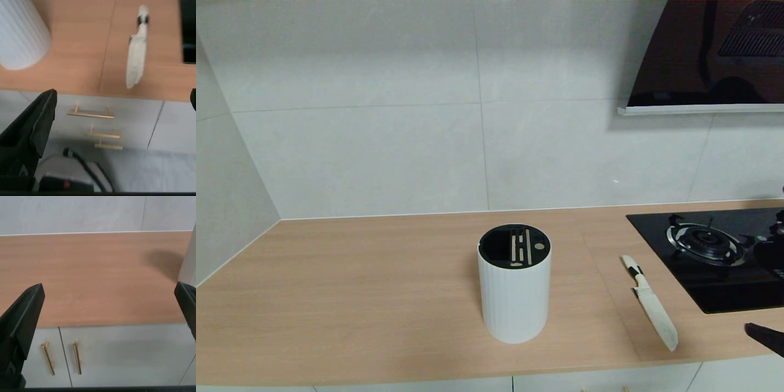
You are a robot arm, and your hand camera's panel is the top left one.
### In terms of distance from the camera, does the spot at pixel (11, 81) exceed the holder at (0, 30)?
yes

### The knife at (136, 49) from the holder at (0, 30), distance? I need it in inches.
11.5

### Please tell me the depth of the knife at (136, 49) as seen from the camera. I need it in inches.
16.8

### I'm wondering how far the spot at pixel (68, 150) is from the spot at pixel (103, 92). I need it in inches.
34.8

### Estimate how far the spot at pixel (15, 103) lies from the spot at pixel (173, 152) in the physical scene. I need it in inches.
35.2

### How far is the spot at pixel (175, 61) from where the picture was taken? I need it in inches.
16.1

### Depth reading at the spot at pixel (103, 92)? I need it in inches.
16.1

